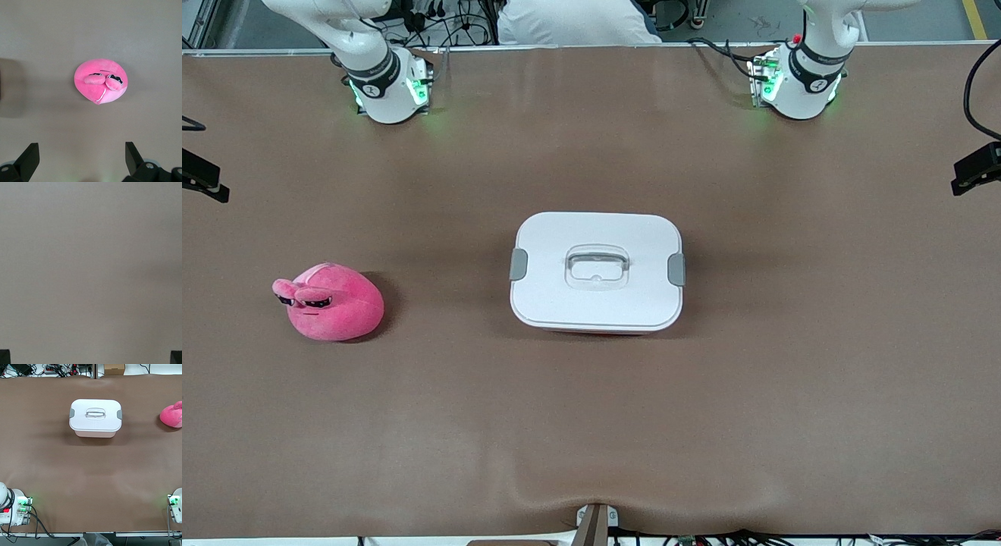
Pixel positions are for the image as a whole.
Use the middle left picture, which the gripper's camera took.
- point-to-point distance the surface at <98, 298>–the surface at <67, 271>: 9.7 centimetres
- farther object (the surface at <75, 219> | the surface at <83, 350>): The surface at <83, 350>
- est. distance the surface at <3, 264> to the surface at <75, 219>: 20.2 centimetres
